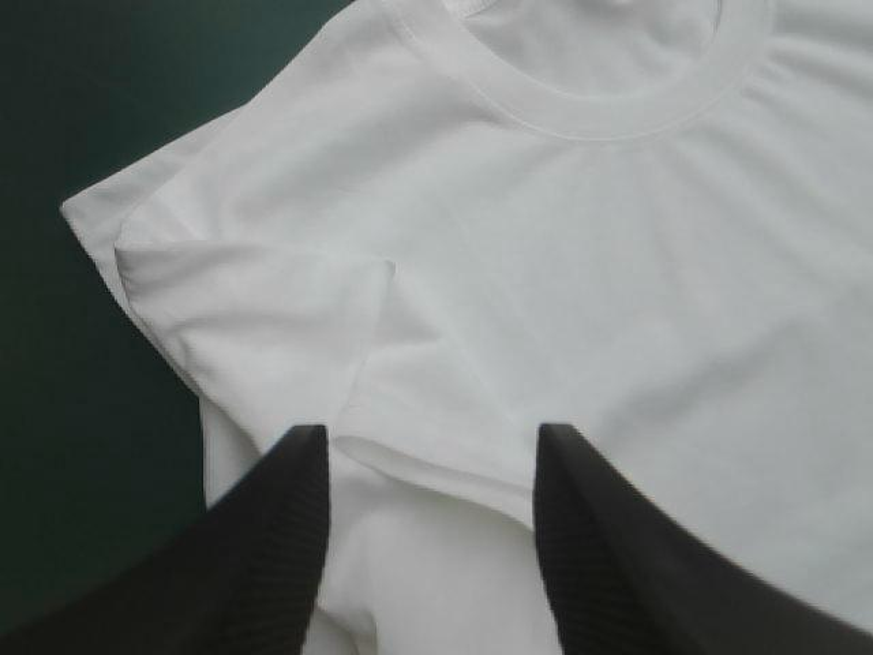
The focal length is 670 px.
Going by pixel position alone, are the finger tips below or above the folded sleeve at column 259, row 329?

Below.

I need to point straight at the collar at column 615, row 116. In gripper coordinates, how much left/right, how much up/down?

0.081 m right and 0.039 m up.

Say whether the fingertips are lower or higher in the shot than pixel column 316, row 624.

Higher.

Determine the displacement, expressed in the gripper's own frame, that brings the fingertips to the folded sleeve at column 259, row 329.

0.068 m left, 0.037 m down and 0.146 m forward.

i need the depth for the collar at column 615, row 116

0.298 m.

